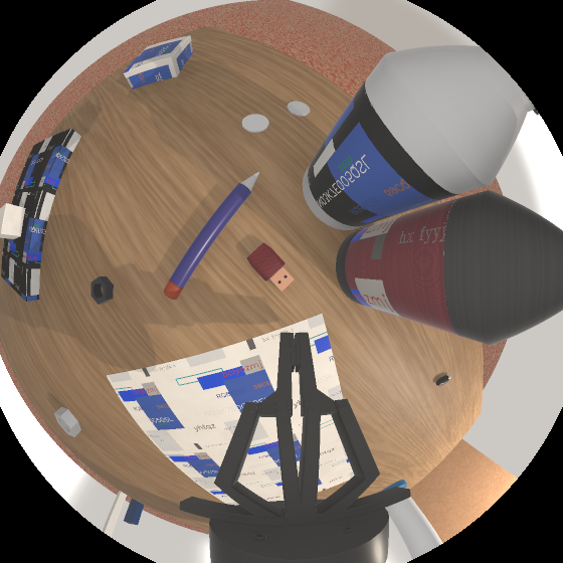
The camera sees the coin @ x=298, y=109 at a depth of 0.125 m.
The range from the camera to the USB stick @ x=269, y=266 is 0.124 m.
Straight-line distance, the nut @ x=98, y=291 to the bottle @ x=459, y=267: 0.217 m.
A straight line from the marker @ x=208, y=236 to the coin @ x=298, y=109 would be 0.144 m long.
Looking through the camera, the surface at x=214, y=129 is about 0.117 m away.
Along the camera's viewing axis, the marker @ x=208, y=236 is 0.113 m out.
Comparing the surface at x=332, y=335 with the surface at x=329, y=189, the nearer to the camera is the surface at x=329, y=189.
